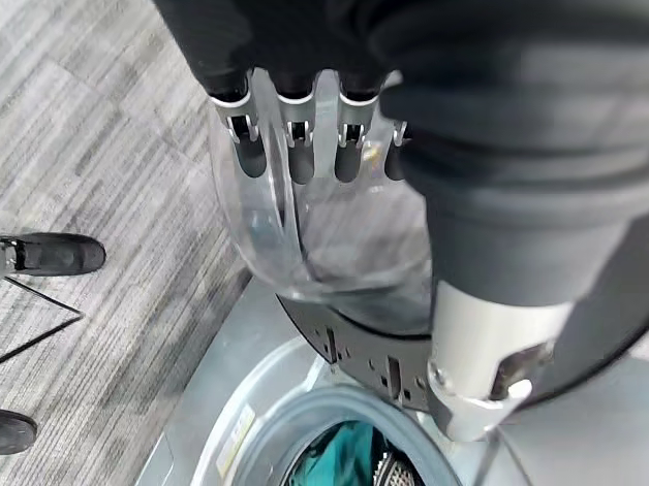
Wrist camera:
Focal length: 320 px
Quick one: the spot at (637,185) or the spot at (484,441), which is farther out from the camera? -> The spot at (484,441).
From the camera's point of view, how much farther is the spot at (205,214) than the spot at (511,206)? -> 21.9 inches.
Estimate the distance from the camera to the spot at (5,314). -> 18.4 inches.
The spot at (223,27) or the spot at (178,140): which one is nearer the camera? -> The spot at (223,27).
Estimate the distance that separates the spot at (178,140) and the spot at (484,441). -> 23.8 inches.
